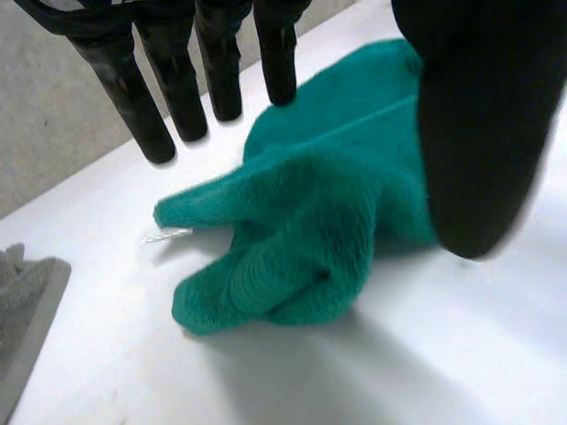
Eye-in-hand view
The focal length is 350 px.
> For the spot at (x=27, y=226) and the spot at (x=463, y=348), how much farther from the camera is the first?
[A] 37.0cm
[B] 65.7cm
A
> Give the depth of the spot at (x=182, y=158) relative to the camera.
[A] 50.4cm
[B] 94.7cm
A
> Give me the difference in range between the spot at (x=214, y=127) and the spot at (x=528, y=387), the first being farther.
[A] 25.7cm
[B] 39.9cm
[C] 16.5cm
B
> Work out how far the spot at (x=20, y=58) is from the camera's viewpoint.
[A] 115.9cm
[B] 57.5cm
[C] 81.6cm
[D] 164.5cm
B
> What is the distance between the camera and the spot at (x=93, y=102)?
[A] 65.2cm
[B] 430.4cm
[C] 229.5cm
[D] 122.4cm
A
